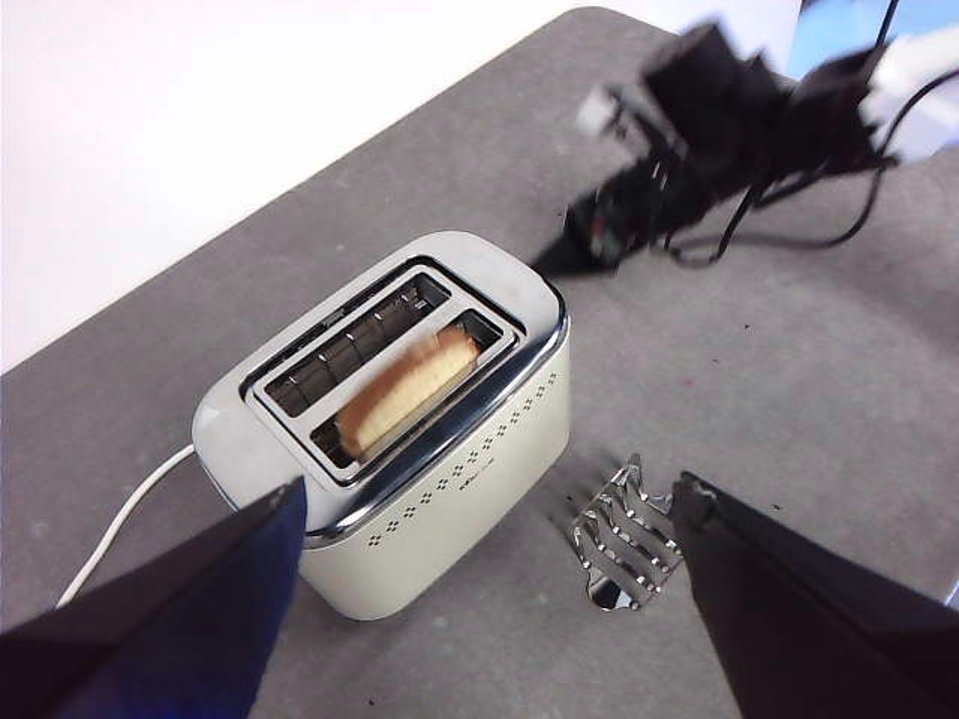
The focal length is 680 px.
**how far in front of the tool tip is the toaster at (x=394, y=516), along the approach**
24.3 cm.

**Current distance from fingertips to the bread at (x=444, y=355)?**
30.6 cm.

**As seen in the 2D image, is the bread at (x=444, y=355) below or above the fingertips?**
Above.

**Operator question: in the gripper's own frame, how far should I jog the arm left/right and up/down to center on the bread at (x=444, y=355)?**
Left by 3.0 cm and down by 7.8 cm.

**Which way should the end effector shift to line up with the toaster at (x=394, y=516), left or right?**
Left.

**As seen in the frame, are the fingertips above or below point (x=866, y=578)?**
Above.

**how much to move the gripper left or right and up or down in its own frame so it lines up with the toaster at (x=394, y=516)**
Left by 5.9 cm and down by 16.4 cm.

